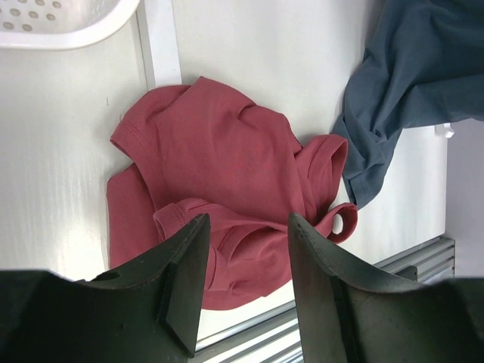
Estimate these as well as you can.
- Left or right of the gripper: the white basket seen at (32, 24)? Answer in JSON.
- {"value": "left"}
